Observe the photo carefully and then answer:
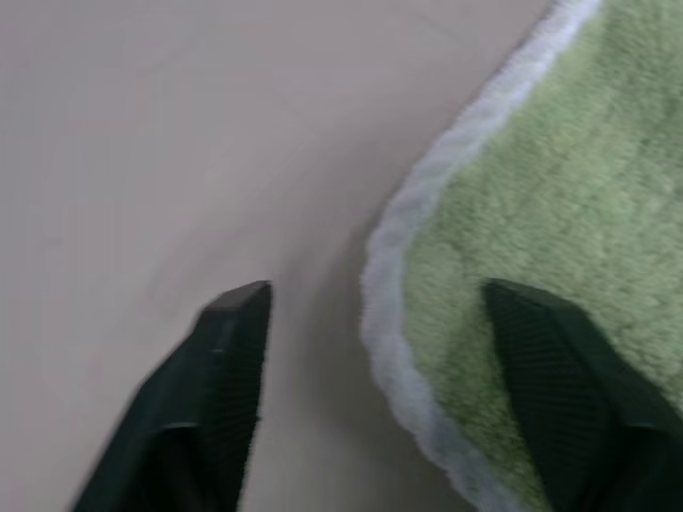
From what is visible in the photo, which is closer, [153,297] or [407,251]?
[407,251]

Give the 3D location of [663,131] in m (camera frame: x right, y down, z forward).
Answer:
(0.075, -0.030, 0.097)

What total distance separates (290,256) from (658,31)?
11.4cm

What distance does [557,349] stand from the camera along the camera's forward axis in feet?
0.236

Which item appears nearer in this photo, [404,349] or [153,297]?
[404,349]

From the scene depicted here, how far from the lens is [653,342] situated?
0.084 metres

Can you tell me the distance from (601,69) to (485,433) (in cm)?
9.5

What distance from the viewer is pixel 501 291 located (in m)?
0.093

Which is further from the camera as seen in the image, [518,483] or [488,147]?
[488,147]

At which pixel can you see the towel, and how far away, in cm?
[555, 170], 10.4 cm

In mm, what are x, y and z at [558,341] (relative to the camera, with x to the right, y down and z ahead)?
(37, 15, 72)

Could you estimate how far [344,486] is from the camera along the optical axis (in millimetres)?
94

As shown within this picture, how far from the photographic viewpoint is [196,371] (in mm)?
66

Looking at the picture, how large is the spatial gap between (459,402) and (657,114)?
83 mm

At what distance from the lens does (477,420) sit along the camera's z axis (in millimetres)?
88

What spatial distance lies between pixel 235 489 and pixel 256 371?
0.073ft

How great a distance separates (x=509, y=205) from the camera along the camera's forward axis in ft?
0.344

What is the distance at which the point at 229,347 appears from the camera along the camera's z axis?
0.233ft
